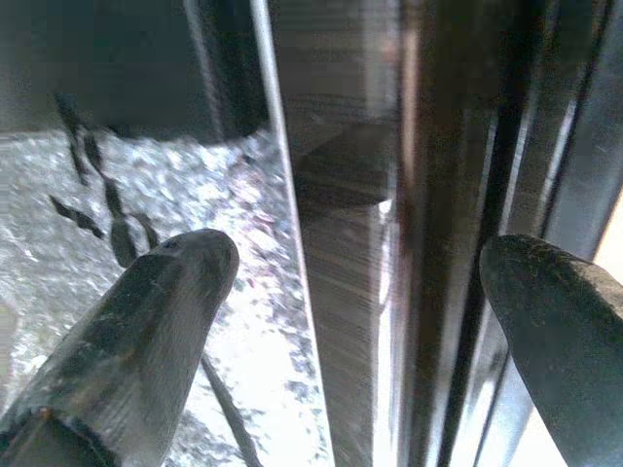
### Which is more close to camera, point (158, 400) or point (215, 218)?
point (158, 400)

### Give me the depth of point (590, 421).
7 cm

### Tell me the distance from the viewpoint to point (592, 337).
6 cm

